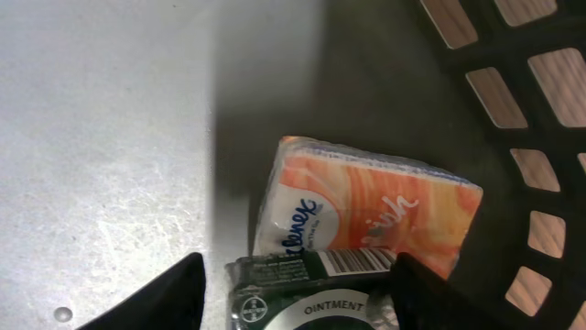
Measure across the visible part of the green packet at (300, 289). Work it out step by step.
Physical size ≈ 4.6 cm
Edges: (232, 290), (381, 288)
Size in pixels = √((381 − 232)² + (290 − 288)²) = 149 px
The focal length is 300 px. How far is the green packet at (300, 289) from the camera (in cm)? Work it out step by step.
Distance from the camera = focal length × physical size / size in pixels = 300 × 4.6 / 149 = 9.3 cm
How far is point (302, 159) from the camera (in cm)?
9.4
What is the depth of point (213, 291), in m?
0.12
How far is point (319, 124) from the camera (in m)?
0.12
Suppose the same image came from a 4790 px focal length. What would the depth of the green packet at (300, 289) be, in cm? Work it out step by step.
Distance from the camera = focal length × physical size / size in pixels = 4790 × 4.6 / 149 = 147.9 cm
